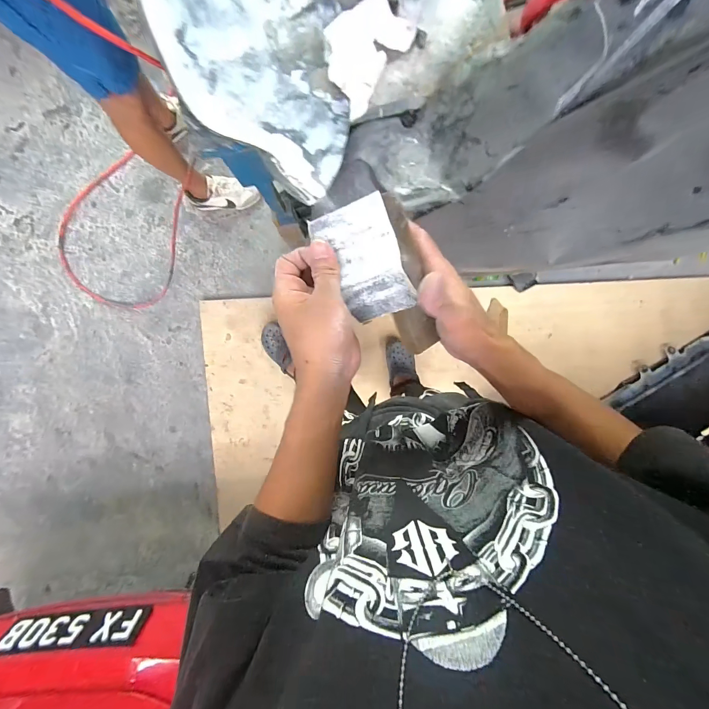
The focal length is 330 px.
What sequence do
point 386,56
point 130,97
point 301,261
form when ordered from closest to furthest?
point 301,261
point 386,56
point 130,97

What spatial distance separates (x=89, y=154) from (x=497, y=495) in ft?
5.835

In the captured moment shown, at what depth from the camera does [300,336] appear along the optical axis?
278mm

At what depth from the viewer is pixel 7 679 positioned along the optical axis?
1066 mm

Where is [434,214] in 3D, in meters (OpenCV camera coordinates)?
(0.183, -0.320, 0.747)

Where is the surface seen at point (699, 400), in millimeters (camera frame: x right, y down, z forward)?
(1415, 189, 1340)

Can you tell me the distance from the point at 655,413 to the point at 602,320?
51.5 cm

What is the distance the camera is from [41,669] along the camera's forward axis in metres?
1.131

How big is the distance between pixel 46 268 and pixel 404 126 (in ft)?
4.820

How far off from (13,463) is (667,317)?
2.697 metres

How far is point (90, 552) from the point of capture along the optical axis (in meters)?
1.402

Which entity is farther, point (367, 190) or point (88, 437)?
point (88, 437)

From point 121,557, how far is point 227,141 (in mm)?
1684

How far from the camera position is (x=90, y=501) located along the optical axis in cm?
138.0

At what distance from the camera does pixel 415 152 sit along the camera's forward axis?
2.063ft

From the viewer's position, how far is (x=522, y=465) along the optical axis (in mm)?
312

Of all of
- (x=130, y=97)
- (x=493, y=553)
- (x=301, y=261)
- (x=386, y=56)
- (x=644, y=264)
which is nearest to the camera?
(x=493, y=553)

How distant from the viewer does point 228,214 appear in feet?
4.236

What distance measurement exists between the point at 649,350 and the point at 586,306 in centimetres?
30.9

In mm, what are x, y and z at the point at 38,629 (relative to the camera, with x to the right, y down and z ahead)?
(-830, 723, 860)

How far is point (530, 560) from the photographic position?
0.690 feet

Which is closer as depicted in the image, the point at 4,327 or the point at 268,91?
the point at 268,91
